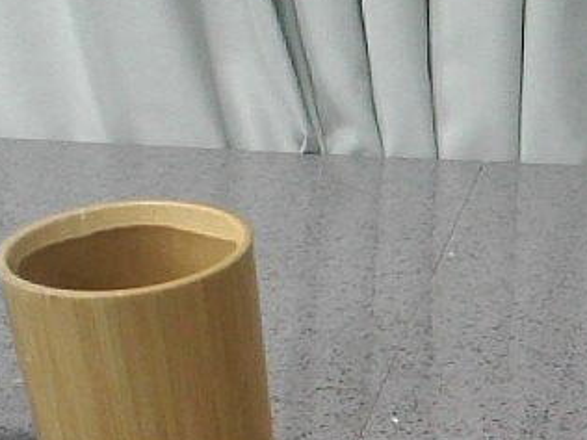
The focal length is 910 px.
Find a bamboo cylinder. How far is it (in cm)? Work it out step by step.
Location: (132, 297)
Opposite edges: (39, 435), (266, 379)
Span in the image = √((266 - 39)² + (435 - 379)²) = 234 px
Real span ≈ 7.6 cm
Depth = focal length · real span / span in the image = 910 · 7.6 / 234 = 29.6 cm
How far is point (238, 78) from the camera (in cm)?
80.8
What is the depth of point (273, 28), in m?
0.753
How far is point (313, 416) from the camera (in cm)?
44.4
